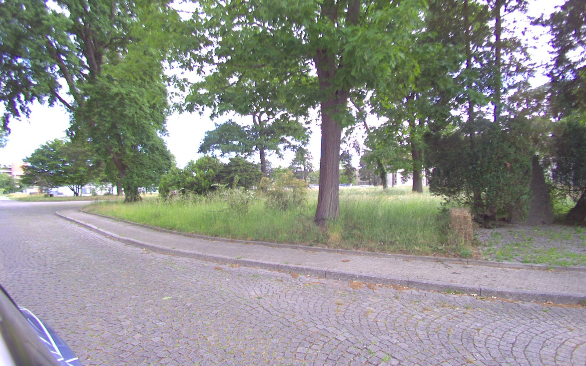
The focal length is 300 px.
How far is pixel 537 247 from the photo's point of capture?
21.3 feet

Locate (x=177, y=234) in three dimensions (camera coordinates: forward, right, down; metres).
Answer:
(9.76, -3.56, 1.64)

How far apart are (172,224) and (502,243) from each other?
9733 mm

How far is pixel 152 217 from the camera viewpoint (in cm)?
1231

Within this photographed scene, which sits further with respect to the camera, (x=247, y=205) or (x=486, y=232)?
(x=247, y=205)

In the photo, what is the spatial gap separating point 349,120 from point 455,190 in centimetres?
610

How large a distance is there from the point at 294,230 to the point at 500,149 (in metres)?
6.47

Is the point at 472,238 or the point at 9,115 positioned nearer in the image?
the point at 472,238

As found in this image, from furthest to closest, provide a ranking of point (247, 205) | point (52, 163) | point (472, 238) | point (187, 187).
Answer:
point (52, 163) → point (187, 187) → point (247, 205) → point (472, 238)

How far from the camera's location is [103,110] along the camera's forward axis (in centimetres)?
2049

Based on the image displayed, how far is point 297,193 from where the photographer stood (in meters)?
13.5

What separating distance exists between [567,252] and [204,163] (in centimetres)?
1894

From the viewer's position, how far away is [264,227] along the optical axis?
28.2 ft

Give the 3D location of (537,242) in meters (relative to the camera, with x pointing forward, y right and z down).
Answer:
(7.12, 5.82, 1.37)

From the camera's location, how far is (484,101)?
8.37m

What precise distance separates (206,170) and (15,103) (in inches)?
821

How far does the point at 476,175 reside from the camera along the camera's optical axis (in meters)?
9.19

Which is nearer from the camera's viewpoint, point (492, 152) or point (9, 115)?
point (492, 152)

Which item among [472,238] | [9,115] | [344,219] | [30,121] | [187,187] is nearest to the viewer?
[472,238]

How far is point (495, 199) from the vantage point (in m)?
8.86

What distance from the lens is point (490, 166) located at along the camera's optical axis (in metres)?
8.99

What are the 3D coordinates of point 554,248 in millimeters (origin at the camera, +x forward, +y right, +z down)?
(6396, 5584, 1355)

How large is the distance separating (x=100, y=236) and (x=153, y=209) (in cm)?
356
